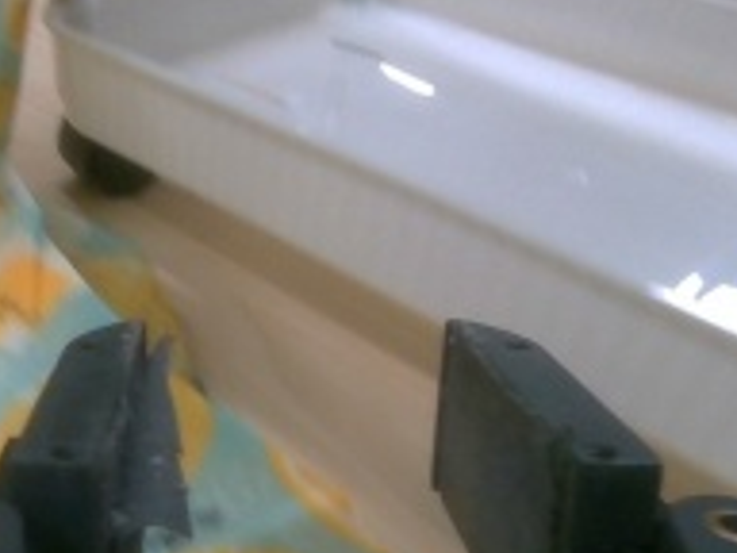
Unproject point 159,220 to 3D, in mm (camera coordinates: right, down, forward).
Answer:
(-79, -21, 309)

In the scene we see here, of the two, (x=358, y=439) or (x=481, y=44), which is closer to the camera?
(x=358, y=439)

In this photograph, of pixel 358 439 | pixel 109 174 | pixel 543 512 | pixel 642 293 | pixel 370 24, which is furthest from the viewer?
pixel 370 24

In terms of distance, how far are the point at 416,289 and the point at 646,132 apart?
16.7cm

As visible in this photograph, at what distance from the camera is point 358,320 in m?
0.28

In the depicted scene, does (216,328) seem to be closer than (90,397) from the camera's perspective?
No

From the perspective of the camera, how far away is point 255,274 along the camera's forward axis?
11.35 inches

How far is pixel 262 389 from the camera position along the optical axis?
244 millimetres

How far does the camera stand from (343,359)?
26.0 centimetres

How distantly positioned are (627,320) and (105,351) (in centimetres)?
12.2

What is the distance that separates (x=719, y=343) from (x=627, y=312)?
0.02 metres

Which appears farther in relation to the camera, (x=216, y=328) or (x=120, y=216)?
(x=120, y=216)

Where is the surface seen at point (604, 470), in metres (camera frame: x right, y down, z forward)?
(0.019, 0.016, 0.073)

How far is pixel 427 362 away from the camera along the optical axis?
0.26 metres

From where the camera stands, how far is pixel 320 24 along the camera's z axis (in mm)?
382

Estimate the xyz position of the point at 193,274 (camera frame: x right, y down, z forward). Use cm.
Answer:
(-6.1, -0.1, 28.4)

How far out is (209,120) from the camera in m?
0.23

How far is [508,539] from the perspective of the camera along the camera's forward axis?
84 millimetres

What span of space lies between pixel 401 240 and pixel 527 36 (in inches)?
8.49

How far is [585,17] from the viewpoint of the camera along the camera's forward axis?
376mm

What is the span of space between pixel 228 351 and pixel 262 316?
2.1 cm

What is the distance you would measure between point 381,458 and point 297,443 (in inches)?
0.92

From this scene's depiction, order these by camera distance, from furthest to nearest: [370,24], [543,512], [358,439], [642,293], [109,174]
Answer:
[370,24] → [109,174] → [358,439] → [642,293] → [543,512]
